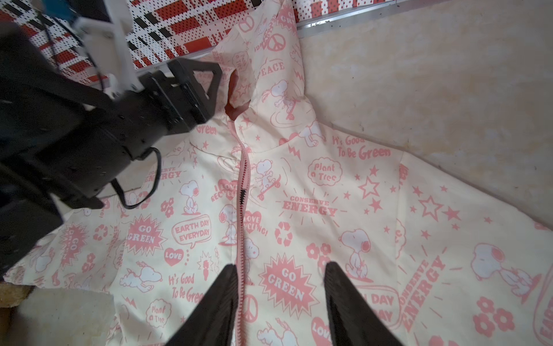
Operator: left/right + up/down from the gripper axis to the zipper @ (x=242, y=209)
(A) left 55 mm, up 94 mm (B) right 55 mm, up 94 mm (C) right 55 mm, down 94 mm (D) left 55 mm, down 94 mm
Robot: D
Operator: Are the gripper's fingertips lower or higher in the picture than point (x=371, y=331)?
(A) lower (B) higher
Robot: B
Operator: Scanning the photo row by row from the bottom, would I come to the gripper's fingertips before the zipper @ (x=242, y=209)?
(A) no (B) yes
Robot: B
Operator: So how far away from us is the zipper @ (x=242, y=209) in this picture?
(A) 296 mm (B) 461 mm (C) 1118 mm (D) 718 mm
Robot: A
